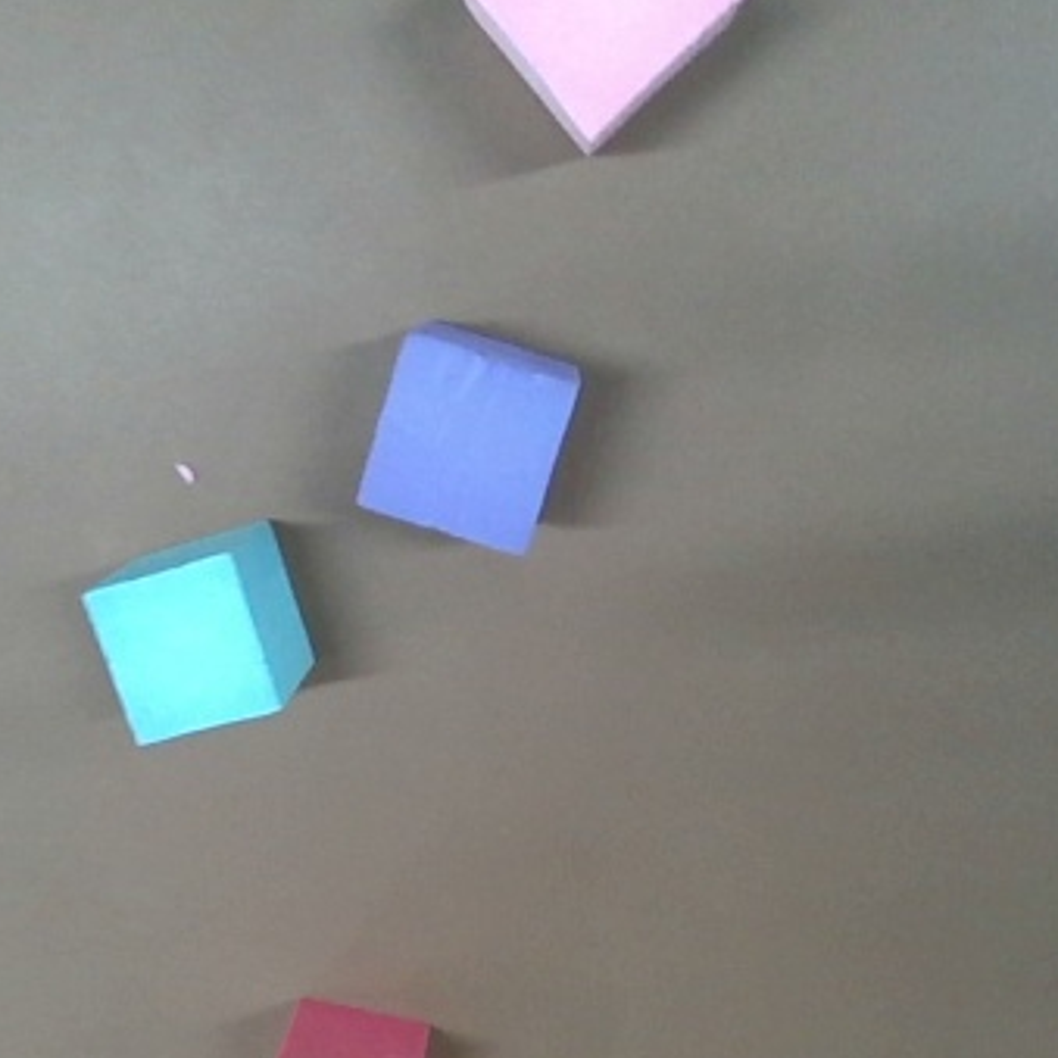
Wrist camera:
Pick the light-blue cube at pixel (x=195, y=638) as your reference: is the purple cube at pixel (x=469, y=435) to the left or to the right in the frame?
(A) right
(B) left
A
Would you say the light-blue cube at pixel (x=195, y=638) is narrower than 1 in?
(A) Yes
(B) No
B
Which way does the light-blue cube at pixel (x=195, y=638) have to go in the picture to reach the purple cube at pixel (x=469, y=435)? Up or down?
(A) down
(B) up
B
